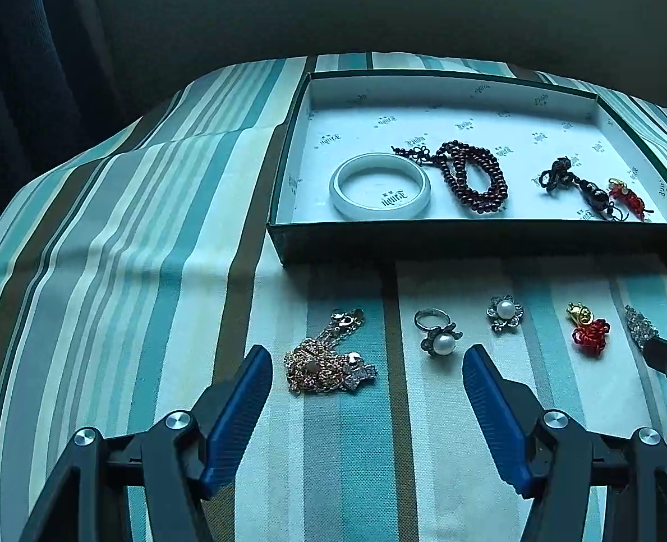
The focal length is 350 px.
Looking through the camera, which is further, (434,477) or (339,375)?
(339,375)

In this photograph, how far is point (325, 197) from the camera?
0.236 meters

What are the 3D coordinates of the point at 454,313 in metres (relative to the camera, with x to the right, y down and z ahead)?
(0.065, 0.023, 0.176)

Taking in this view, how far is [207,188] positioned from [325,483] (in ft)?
0.739

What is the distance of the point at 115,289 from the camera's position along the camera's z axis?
20.7 cm

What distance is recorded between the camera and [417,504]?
4.82 inches

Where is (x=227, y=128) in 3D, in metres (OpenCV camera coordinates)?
(-0.119, -0.154, 0.343)

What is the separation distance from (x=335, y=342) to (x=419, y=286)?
57 mm

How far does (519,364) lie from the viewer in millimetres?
154

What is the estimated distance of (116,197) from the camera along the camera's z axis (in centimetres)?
26.9

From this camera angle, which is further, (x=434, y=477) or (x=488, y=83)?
(x=488, y=83)

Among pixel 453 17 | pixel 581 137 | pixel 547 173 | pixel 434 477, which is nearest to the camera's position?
pixel 434 477

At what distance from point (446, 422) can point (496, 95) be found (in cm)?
31.9

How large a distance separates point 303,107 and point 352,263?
0.169 m

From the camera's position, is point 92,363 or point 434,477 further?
point 92,363

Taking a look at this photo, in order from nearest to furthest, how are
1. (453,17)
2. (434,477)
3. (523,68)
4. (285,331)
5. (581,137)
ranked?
(434,477) < (285,331) < (581,137) < (523,68) < (453,17)

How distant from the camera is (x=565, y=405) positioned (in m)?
0.137

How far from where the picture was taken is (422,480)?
12.9cm

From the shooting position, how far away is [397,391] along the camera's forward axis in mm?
155

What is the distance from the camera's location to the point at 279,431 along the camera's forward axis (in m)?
0.149

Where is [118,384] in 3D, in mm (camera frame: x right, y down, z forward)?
(-128, 65, 166)

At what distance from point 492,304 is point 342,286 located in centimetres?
8.5

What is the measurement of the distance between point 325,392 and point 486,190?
17.8 centimetres
